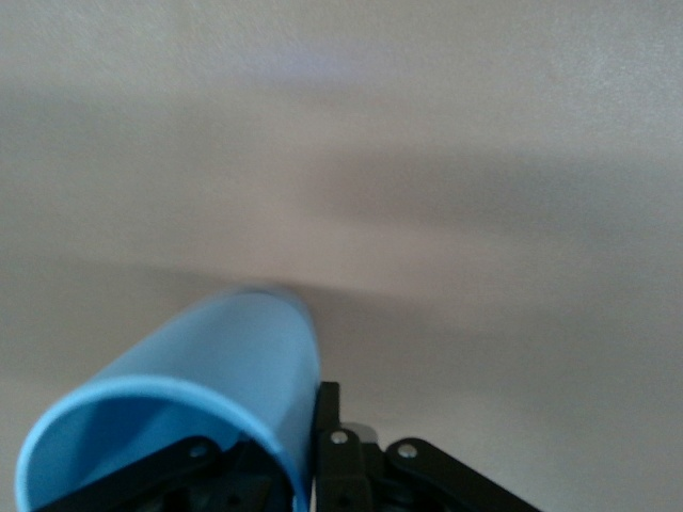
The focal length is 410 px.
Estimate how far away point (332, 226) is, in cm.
18.8
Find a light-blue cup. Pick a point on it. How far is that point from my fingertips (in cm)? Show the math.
Where the fingertips would meet: at (316, 407), depth: about 16.4 cm
Light-blue cup: at (228, 372), depth: about 11.8 cm
Forward = object depth - fingertip depth = 11.8 - 16.4 = -4.6 cm
Right of the fingertips: about -2.2 cm
Down from the fingertips: about -2.7 cm
Distance = sqrt(forward^2 + right^2 + down^2) = sqrt((-4.6)^2 + (-2.2)^2 + (-2.7)^2) = 5.8 cm
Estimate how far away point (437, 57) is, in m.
0.163
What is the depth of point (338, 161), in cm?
17.7
